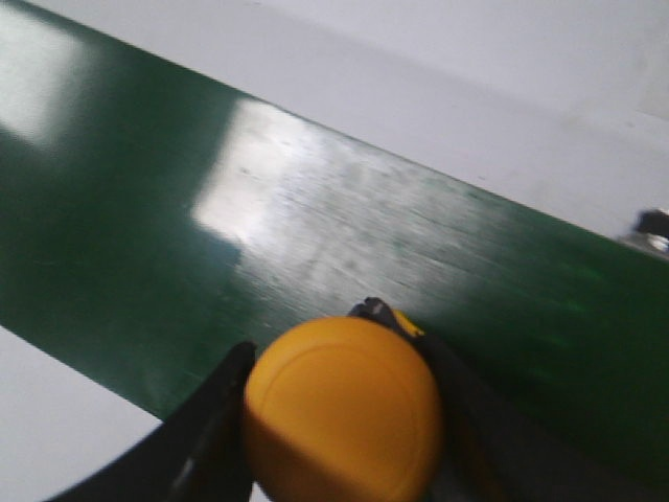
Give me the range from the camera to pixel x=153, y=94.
Its depth is about 0.256 m.

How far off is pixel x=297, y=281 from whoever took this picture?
About 0.227 m.

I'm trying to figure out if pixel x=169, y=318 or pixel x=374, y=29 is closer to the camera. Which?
Pixel x=169, y=318, it seems.

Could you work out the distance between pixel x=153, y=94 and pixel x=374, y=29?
Just about 0.141 m.

